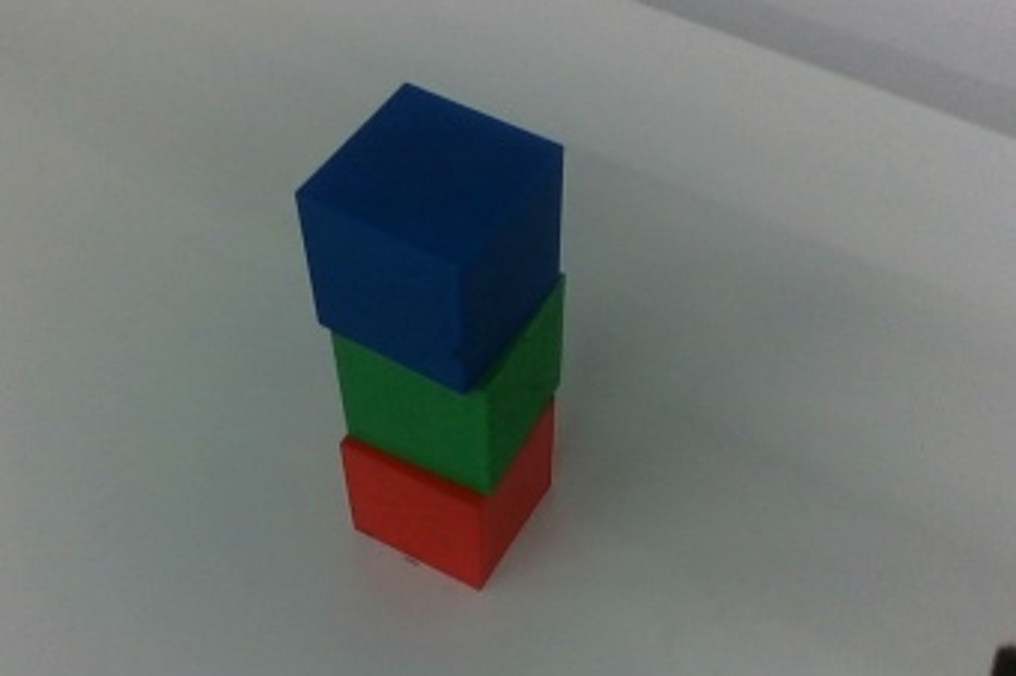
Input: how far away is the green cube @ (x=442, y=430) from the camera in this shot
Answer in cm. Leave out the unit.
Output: 38.9
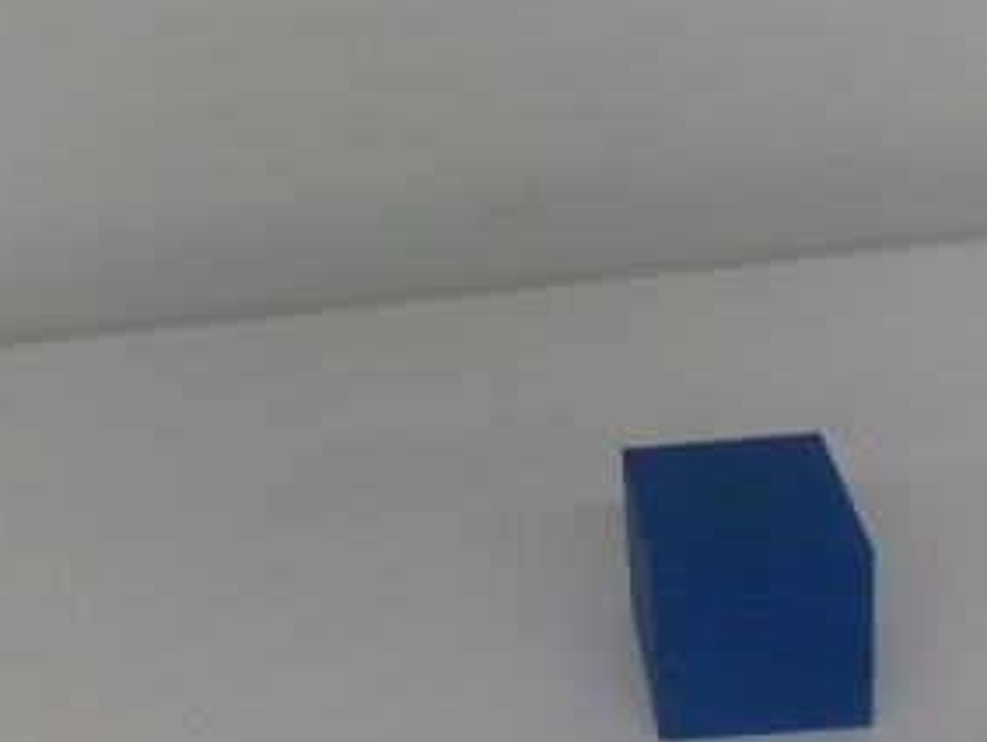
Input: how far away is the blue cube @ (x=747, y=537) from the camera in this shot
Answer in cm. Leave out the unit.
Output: 35.8
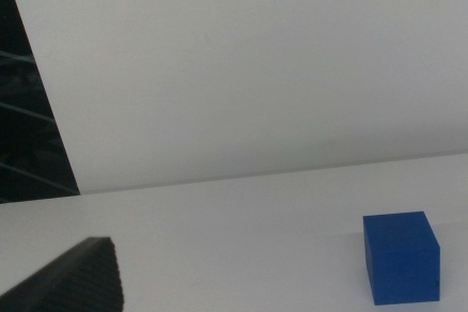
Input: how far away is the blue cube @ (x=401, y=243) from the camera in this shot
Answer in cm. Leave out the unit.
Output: 35.9
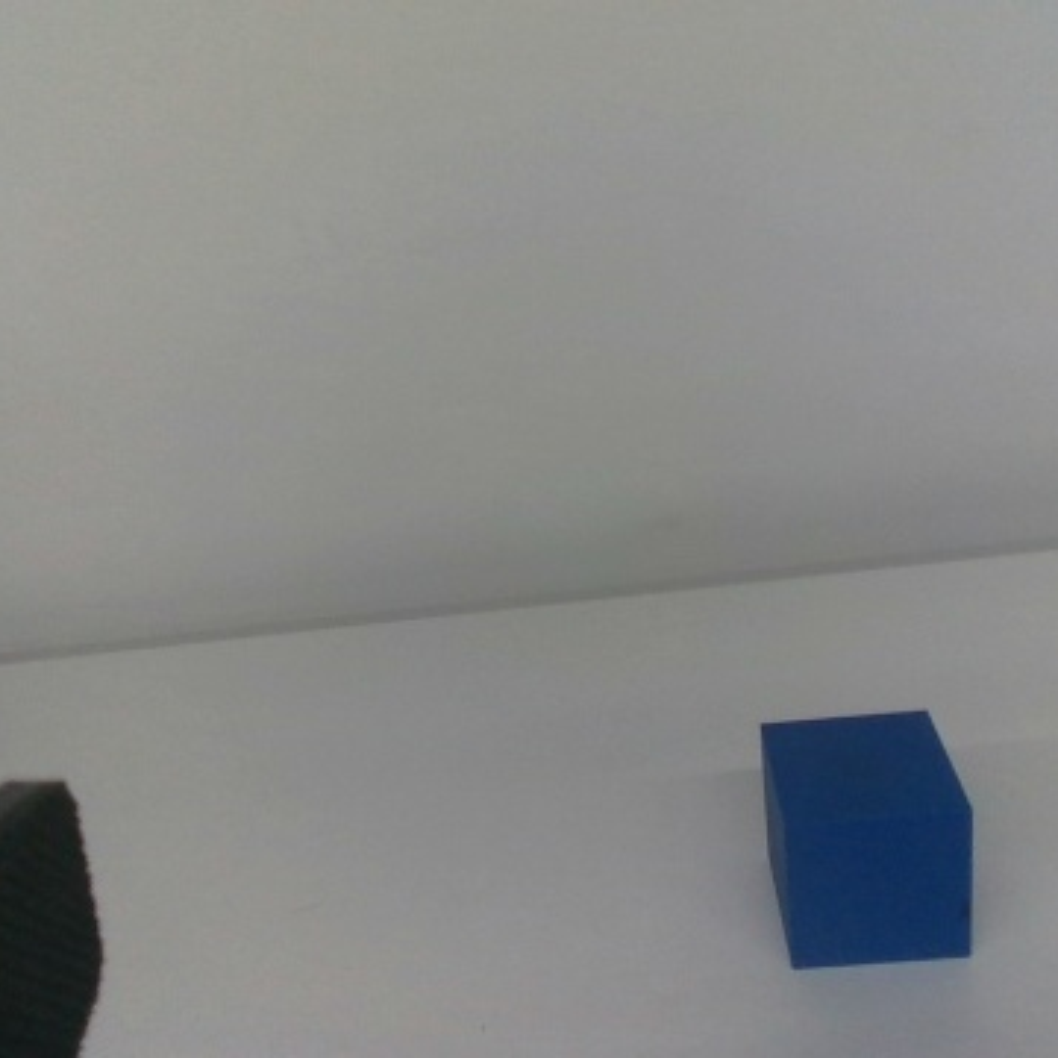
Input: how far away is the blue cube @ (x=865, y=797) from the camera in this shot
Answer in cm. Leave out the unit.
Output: 35.8
